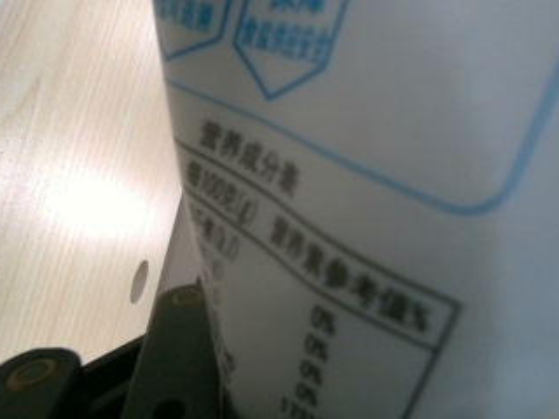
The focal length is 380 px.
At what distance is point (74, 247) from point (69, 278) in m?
0.021

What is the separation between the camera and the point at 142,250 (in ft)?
1.273

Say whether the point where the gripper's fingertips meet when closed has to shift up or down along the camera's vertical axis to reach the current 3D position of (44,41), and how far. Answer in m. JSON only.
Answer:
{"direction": "up", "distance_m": 0.092}

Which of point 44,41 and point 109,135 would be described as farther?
point 109,135

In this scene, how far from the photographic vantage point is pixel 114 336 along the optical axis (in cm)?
34.7

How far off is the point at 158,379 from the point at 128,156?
283 millimetres

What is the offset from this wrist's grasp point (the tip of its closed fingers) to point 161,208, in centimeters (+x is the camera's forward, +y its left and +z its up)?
(31.4, 14.3, 0.7)

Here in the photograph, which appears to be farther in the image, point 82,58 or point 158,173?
point 158,173

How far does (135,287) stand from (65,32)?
0.808 ft

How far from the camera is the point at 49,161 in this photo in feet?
0.700

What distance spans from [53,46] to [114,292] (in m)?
0.206

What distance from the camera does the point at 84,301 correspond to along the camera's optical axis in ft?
0.921

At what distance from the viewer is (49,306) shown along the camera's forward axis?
236mm

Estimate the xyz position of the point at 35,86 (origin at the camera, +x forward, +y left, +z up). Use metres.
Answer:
(0.193, 0.122, 0.062)

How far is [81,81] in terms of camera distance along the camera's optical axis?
232 millimetres

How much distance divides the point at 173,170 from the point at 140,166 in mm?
107

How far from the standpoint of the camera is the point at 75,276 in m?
0.262

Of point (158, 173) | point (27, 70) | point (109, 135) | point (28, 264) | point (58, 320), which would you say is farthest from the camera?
point (158, 173)

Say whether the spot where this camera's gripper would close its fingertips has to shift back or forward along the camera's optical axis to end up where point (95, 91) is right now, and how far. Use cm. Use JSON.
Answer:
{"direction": "forward", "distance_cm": 13.8}

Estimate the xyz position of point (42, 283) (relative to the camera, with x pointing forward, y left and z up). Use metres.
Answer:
(0.225, 0.139, -0.044)

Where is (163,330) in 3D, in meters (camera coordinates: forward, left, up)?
(0.078, 0.024, -0.025)

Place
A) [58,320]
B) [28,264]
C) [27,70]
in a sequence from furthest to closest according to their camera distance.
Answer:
[58,320] → [28,264] → [27,70]

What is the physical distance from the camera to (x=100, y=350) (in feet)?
1.059

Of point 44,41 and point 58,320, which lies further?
point 58,320

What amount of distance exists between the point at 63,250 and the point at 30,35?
0.410ft

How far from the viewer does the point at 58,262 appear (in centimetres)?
23.8

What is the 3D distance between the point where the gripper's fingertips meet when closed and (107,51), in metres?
0.225
